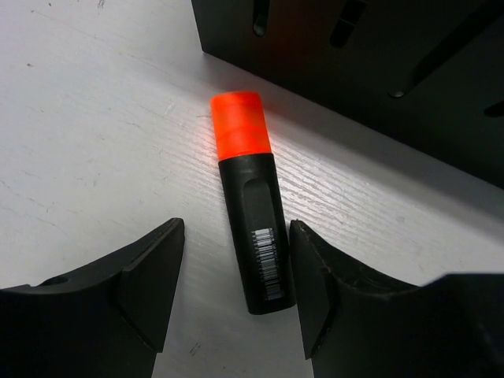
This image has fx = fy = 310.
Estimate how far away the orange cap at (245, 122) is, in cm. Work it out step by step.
Real span: about 2.5 cm
Edge pixels: (214, 128), (265, 119)
Span in pixels = sqrt((265 - 214)^2 + (128 - 119)^2) = 52 px
Distance = focal length * real span / span in pixels = 310 * 2.5 / 52 = 14.9 cm
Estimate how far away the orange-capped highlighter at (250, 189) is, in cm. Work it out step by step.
Real span: about 10.3 cm
Edge pixels: (232, 92), (274, 310)
Span in pixels = sqrt((274 - 232)^2 + (310 - 92)^2) = 222 px
Distance = focal length * real span / span in pixels = 310 * 10.3 / 222 = 14.4 cm
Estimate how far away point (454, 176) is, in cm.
16.0
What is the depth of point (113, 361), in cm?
7.7
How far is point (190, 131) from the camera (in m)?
0.161
